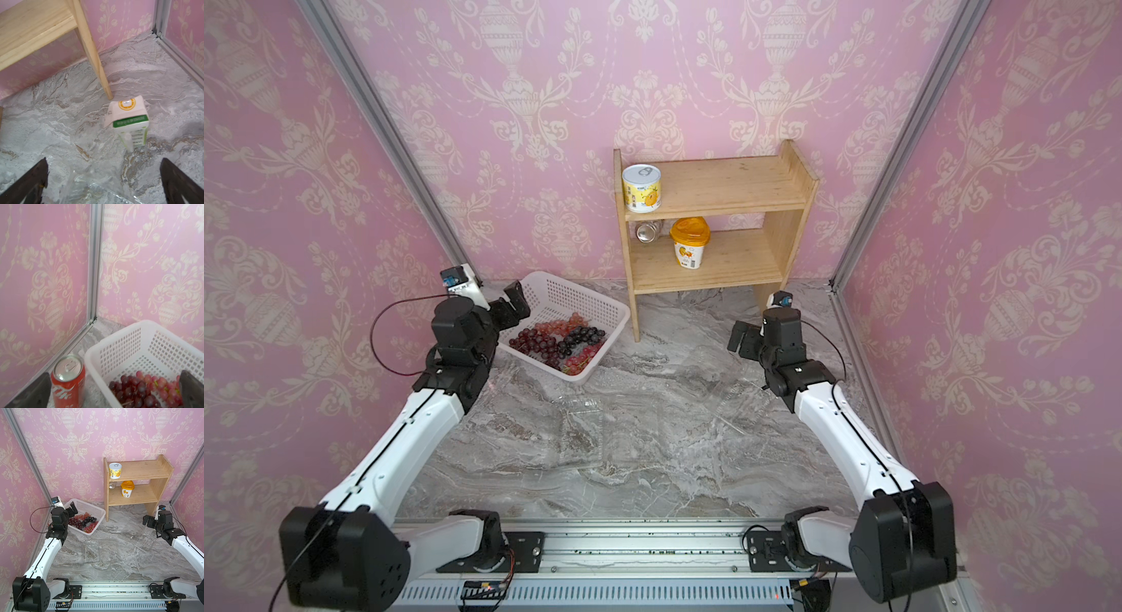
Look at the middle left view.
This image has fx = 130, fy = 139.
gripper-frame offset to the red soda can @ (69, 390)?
The red soda can @ (69, 390) is 3 inches left, 6 inches down and 3 inches forward.

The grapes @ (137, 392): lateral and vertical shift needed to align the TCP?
The move is 2 inches right and 8 inches down.

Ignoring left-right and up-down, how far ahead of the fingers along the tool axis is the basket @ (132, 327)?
It's 10 inches.

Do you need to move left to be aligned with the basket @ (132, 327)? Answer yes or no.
no

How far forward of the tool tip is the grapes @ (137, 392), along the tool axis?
I'd say 4 inches.

